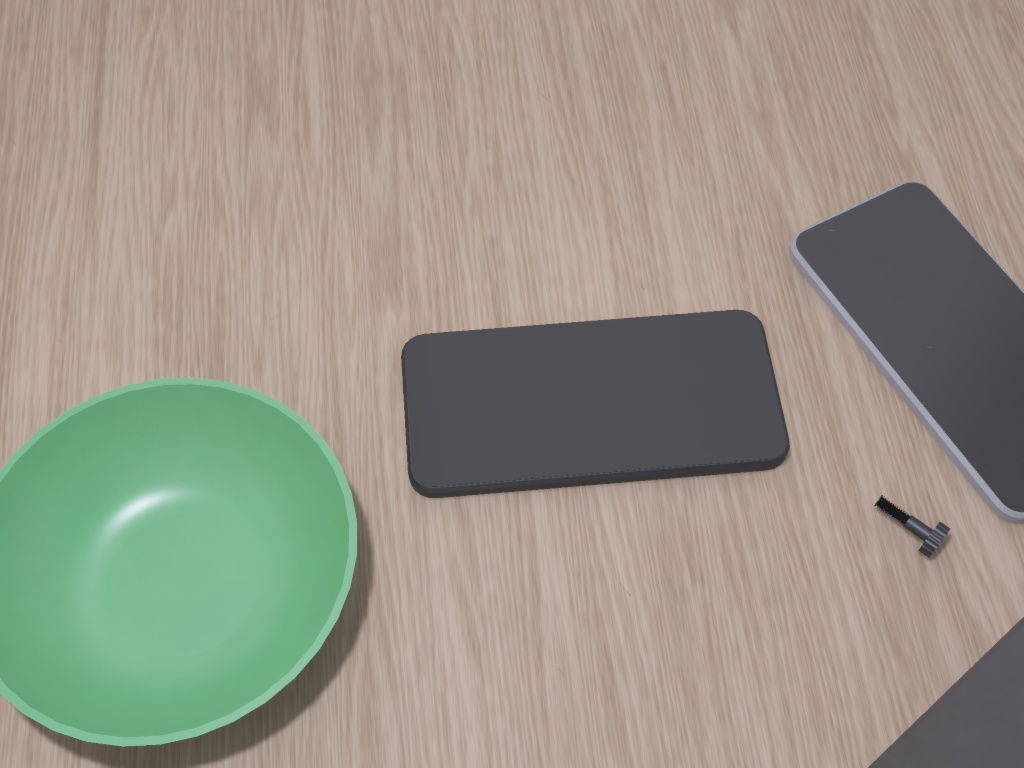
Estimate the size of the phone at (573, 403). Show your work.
Actual size ≈ 15.6 cm
Endpoints: (405, 417), (777, 388)
Apparent size = √((777 - 405)² + (417 - 388)²) = 373 px
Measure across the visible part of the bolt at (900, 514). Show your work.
Actual size ≈ 2.9 cm
Endpoints: (879, 498), (939, 543)
Apparent size = √((939 - 879)² + (543 - 498)²) = 75 px
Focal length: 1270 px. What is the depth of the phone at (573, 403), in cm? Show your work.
Distance = focal length · actual size / apparent size = 1270 · 15.6 / 373 = 53.1 cm
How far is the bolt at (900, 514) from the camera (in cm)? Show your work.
Distance = focal length · actual size / apparent size = 1270 · 2.9 / 75 = 49.1 cm
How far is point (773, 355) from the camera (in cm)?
55.3
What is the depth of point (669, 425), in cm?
52.6
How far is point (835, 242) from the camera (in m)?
0.573
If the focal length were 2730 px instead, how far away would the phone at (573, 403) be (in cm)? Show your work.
Distance = focal length · actual size / apparent size = 2730 · 15.6 / 373 = 114.2 cm
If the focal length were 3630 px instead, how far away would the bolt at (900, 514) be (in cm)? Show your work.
Distance = focal length · actual size / apparent size = 3630 · 2.9 / 75 = 140.4 cm
